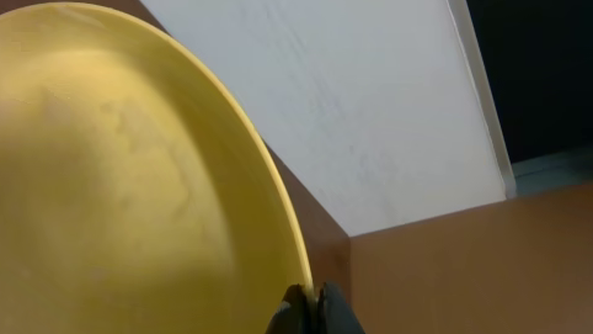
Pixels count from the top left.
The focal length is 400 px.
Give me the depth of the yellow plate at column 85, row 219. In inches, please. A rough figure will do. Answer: Approximately 5 inches
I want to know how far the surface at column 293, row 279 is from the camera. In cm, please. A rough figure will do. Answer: Approximately 11 centimeters
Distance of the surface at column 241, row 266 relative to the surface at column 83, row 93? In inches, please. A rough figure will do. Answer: Approximately 3 inches
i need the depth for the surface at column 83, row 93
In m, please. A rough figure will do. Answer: Approximately 0.13 meters
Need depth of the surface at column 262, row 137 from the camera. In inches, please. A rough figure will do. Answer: Approximately 29 inches
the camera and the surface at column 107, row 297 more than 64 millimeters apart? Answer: Yes
